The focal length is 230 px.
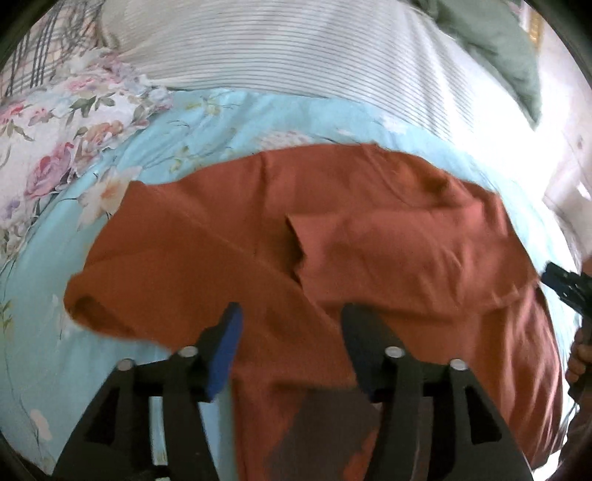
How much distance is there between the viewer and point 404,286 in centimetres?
18.1

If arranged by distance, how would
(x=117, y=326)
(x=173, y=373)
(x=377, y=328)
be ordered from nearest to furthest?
(x=173, y=373) → (x=377, y=328) → (x=117, y=326)

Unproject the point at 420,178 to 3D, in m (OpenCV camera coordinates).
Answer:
(0.187, -0.103, 0.283)

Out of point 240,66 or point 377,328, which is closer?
point 377,328

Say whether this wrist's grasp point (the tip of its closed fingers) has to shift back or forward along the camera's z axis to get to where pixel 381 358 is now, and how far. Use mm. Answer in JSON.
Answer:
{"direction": "back", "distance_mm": 60}

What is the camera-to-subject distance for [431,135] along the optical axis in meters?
0.40

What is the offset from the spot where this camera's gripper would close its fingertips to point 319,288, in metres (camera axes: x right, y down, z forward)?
(0.021, -0.006, 0.037)

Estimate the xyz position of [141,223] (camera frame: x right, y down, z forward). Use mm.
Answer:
(-118, -20, 152)

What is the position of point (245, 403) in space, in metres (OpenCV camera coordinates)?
(-0.029, 0.096, 0.117)

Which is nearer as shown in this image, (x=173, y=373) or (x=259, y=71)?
(x=173, y=373)

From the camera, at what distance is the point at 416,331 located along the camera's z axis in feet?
0.55

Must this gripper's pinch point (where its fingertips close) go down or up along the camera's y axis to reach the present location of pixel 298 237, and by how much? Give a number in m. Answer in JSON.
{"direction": "up", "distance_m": 0.045}

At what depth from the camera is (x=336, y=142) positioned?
297mm

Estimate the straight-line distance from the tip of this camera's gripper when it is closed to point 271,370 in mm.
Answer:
41

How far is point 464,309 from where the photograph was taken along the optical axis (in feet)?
0.61

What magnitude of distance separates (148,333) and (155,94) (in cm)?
41.7

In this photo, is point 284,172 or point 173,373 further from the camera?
point 284,172

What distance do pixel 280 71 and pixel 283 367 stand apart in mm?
466

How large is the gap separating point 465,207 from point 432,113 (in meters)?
0.24

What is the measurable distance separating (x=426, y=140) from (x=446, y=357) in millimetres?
422

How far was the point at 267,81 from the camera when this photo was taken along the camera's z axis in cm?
36.1

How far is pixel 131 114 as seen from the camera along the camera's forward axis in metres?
0.26

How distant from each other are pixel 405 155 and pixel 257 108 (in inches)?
9.44

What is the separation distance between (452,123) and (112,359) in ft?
2.18

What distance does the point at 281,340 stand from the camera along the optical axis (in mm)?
135

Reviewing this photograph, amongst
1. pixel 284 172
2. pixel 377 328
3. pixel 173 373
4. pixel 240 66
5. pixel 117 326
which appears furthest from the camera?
pixel 240 66

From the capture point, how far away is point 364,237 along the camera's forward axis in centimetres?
20.5
